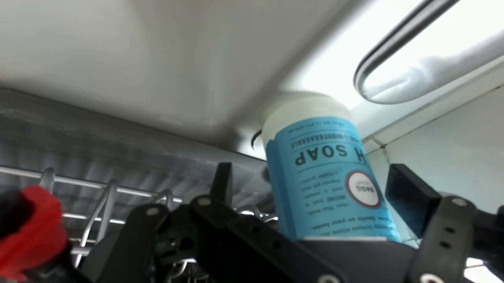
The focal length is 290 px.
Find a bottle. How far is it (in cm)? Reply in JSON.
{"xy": [329, 201], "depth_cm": 13.9}
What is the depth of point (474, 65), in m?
0.156
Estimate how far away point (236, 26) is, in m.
0.137
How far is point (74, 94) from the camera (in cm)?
17.0
